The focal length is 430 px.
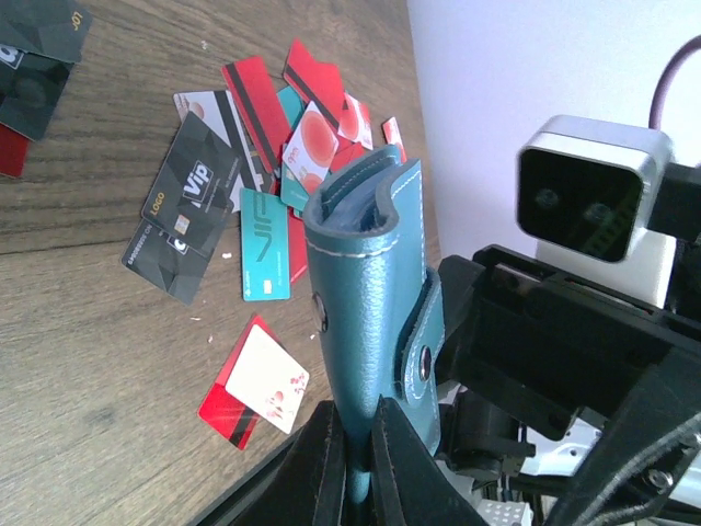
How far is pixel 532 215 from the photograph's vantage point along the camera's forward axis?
15.8 cm

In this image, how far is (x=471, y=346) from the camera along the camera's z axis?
7.92 inches

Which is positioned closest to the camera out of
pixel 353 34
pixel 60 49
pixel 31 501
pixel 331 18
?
pixel 31 501

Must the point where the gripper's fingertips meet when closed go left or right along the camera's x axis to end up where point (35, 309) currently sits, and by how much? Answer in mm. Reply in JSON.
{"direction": "left", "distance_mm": 152}

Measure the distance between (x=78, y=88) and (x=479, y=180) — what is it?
0.619 meters

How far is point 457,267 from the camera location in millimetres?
187

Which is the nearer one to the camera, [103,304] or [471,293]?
[471,293]

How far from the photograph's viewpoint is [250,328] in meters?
0.324

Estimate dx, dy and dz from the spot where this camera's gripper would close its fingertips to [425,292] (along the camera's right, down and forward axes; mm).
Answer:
(17, -28, 14)

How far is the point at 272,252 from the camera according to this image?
34.9cm

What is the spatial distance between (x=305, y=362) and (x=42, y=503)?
21.1 centimetres

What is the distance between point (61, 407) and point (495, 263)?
220mm

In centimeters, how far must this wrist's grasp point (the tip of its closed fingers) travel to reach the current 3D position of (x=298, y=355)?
28.4

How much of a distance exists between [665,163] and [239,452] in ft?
0.979

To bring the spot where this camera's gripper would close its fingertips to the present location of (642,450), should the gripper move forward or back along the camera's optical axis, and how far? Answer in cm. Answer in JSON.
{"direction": "forward", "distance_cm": 2.6}

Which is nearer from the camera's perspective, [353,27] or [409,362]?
[409,362]

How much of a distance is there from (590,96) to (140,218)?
0.653 m

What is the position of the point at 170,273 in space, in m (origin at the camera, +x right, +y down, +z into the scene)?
(-0.115, 0.004, 0.266)

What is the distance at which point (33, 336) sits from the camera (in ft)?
0.654

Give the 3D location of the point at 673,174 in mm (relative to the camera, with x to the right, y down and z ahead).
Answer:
(100, -29, 133)

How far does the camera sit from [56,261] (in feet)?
0.690

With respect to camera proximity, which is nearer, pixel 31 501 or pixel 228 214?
pixel 31 501

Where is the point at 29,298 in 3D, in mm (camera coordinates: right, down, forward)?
(-153, 15, 199)

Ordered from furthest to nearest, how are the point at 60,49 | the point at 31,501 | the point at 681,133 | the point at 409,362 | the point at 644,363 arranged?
the point at 681,133 → the point at 60,49 → the point at 31,501 → the point at 644,363 → the point at 409,362

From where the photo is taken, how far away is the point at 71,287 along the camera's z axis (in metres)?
0.215

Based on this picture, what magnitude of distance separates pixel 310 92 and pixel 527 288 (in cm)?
31.6

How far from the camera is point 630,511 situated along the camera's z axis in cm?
14.0
